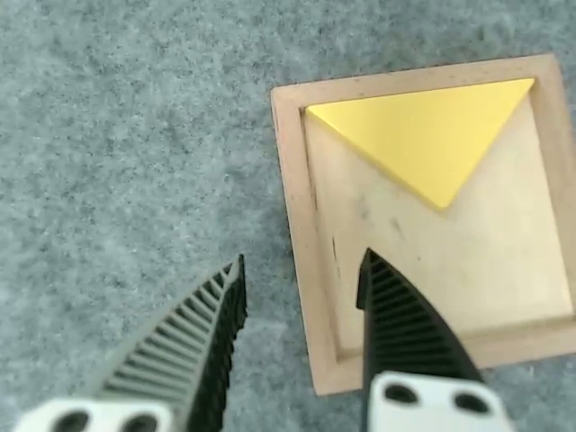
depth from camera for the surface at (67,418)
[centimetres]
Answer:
About 7 centimetres from the camera.
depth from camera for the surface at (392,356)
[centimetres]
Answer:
About 9 centimetres from the camera.
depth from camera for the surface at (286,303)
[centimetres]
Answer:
About 16 centimetres from the camera.
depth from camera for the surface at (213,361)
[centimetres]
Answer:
About 9 centimetres from the camera.
